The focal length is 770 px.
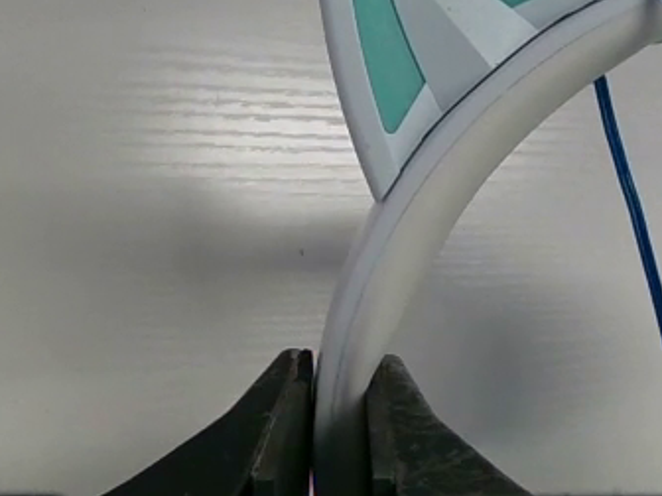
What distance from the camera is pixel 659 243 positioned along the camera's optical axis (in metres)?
0.282

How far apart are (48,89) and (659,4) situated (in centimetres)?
17.6

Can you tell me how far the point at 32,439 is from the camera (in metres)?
0.220

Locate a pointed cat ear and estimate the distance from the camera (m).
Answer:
[414, 6], 0.114 m

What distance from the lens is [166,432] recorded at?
230mm

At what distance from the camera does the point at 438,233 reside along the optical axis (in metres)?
0.118

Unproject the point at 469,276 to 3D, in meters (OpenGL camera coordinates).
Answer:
(0.047, -0.010, -0.260)

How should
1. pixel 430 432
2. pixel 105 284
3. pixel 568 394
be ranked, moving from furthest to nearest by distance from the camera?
pixel 568 394 → pixel 105 284 → pixel 430 432

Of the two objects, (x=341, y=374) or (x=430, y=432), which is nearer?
(x=430, y=432)

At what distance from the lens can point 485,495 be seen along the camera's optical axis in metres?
0.079

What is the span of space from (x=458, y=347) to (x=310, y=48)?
0.110 meters

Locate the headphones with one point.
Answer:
[493, 85]

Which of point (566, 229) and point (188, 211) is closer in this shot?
point (188, 211)

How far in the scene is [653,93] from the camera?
0.937 feet

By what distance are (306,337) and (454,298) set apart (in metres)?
0.053

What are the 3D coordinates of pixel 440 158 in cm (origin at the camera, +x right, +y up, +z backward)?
(1.6, 1.3, -11.5)

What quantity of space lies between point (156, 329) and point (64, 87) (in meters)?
0.076

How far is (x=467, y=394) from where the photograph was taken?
0.257 metres

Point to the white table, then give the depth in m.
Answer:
(30, 95), 0.228 m

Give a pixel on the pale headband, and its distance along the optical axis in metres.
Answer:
(414, 213), 0.116 metres

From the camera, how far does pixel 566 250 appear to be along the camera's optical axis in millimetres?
271
